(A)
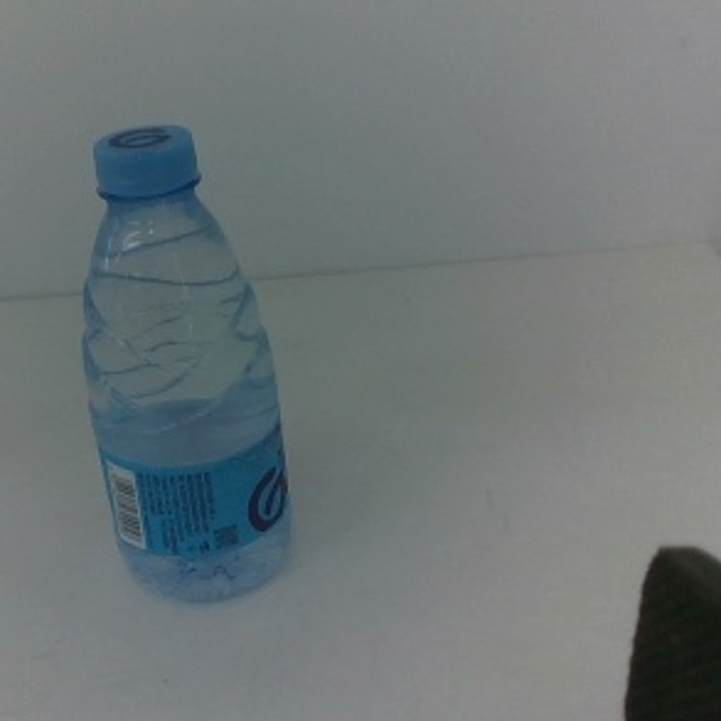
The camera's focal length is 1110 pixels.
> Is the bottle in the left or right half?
left
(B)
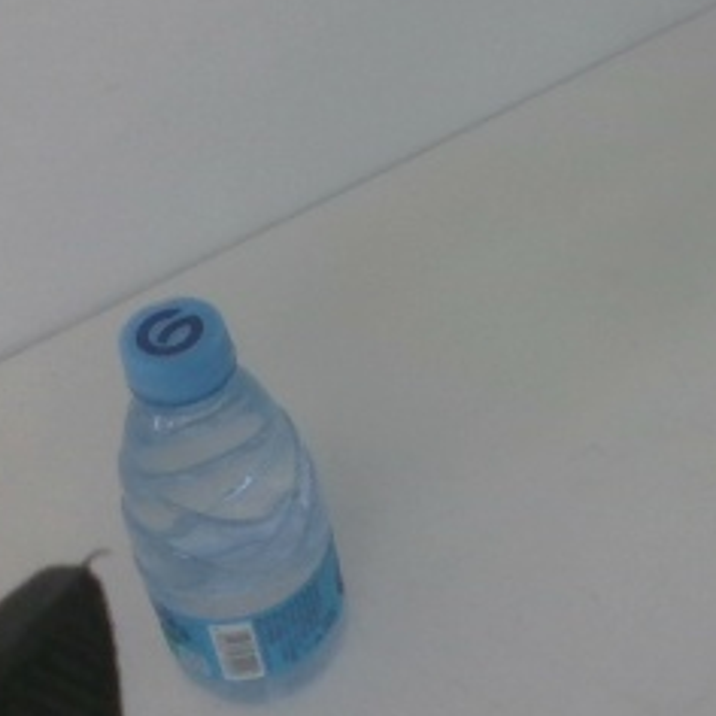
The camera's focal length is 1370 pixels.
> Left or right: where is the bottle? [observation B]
left
